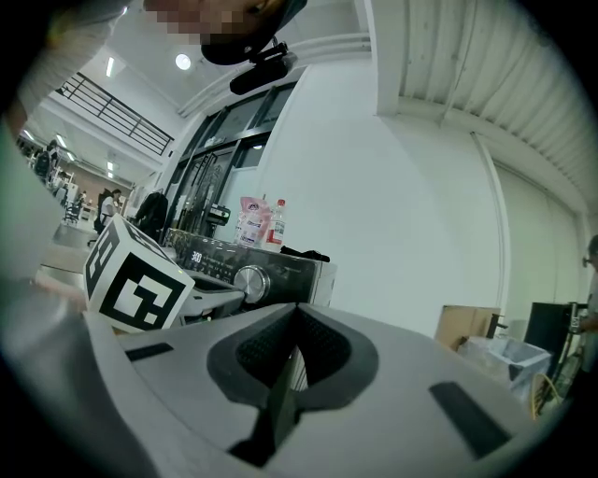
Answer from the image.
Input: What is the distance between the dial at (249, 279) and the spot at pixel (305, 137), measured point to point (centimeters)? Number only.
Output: 152.2
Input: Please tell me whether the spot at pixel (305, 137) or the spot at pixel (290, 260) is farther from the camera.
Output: spot at pixel (305, 137)
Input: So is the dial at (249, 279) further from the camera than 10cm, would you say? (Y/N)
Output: Y
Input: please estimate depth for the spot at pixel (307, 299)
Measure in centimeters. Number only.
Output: 22.3
